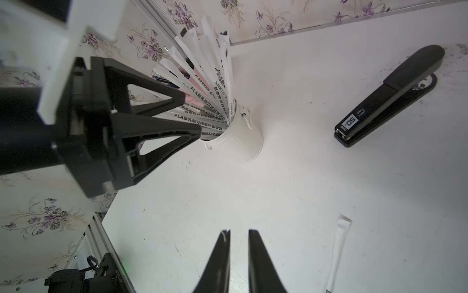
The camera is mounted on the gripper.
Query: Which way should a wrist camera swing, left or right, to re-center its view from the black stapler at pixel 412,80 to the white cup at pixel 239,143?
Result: Left
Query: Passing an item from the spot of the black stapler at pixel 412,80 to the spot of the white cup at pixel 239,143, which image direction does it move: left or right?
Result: Left
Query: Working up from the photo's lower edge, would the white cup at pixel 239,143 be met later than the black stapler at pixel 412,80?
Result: No
